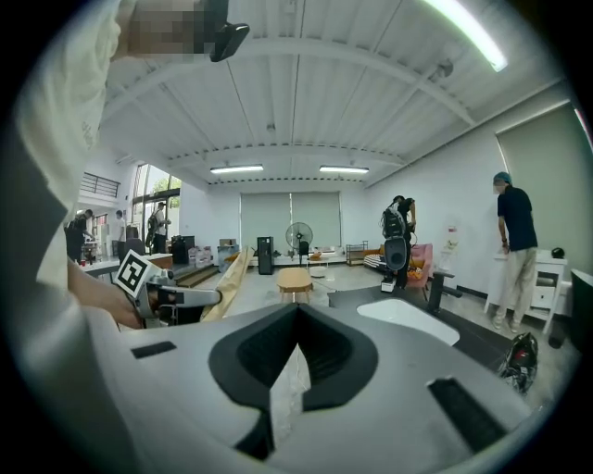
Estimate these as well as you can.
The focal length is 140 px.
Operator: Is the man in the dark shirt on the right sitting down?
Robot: No, he's standing.
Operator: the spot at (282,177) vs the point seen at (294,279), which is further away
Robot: The spot at (282,177), I'd say.
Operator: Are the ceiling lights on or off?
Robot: The ceiling lights are on.
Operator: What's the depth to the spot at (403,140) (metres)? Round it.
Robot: Close to 2.2 metres.
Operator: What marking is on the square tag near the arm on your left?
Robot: A black-and-white fiducial marker pattern
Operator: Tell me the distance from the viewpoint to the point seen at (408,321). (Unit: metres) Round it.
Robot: Somewhere near 0.5 metres.
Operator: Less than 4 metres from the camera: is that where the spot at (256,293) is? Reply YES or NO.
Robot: YES
